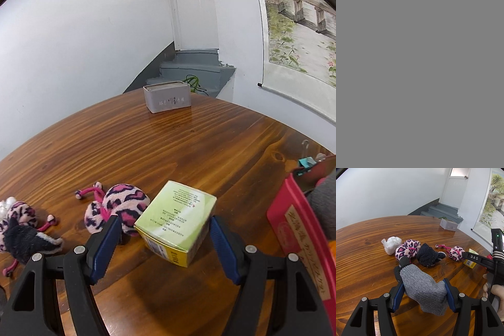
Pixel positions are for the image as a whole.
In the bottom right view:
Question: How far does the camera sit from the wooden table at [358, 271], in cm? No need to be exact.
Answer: about 16 centimetres

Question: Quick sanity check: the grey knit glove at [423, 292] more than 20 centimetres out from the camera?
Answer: nope

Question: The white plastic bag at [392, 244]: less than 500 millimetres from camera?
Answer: yep

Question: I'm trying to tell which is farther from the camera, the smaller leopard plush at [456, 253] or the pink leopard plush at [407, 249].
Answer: the smaller leopard plush

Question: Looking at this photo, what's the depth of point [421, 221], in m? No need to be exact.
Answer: about 0.55 metres

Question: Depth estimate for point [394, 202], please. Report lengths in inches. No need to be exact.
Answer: about 55 inches

